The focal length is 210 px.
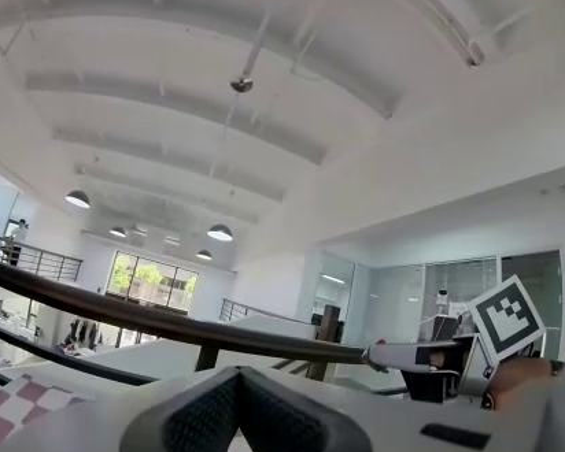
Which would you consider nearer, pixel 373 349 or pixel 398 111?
pixel 373 349

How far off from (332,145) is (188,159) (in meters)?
3.117

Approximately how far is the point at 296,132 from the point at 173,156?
2813 millimetres

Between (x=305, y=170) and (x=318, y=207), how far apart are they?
3.640 feet

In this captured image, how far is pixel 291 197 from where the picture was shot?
4.905 m

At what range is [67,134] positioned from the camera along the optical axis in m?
3.301

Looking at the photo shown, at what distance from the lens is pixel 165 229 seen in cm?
642.3

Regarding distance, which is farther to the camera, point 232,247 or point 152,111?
point 232,247

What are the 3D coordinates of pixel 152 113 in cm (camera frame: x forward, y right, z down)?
(323.9, -224.3, -221.4)

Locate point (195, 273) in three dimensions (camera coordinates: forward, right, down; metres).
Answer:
(6.455, -2.933, 1.559)

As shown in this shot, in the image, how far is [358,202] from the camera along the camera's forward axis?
2809mm

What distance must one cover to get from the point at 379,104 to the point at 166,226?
6.652m

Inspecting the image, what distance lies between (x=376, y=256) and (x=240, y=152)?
3.477 m

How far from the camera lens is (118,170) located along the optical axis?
15.430 ft

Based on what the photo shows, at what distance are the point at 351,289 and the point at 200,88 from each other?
4779 mm

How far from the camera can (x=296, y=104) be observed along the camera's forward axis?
305.9cm

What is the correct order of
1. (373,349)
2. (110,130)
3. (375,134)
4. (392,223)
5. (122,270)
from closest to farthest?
(373,349) → (392,223) → (375,134) → (110,130) → (122,270)

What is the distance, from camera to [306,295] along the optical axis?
3860 mm

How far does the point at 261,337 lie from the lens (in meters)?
0.638

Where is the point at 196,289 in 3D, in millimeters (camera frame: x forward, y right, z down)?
(6342, -2873, 2121)

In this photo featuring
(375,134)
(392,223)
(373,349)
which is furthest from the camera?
(375,134)

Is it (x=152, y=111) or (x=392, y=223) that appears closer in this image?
(x=392, y=223)

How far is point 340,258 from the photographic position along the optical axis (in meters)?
4.621
